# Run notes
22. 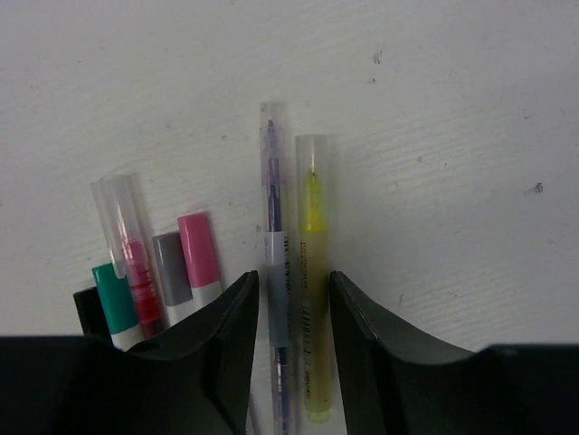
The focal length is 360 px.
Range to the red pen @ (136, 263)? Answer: Approx. 15.5 centimetres
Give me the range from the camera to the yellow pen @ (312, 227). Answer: Approx. 14.6 centimetres
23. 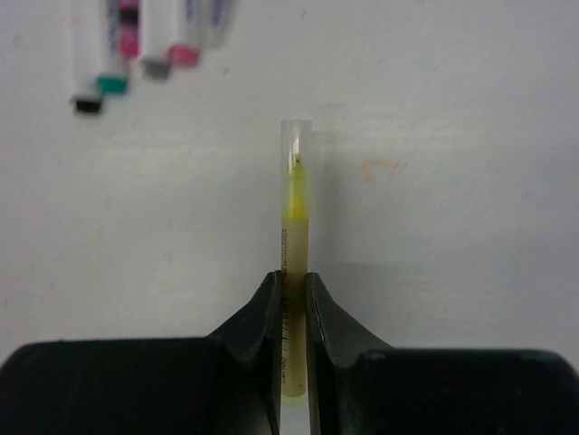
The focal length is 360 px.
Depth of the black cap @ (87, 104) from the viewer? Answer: Approx. 17.1 centimetres
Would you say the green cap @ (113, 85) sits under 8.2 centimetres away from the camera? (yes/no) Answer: No
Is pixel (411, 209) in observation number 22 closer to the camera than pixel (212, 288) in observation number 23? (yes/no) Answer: Yes
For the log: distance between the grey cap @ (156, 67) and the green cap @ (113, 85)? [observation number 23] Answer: Approx. 2.2 centimetres
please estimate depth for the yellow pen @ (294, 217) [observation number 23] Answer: Approx. 14.2 centimetres
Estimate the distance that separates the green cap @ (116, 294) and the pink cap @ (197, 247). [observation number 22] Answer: Approx. 4.3 centimetres
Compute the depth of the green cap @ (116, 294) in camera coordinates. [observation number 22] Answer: Approx. 15.5 centimetres
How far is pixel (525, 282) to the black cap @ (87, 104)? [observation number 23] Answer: Approx. 22.4 centimetres
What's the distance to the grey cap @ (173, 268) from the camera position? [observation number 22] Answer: Approx. 15.2 centimetres
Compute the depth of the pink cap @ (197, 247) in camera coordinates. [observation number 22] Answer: Approx. 15.0 centimetres
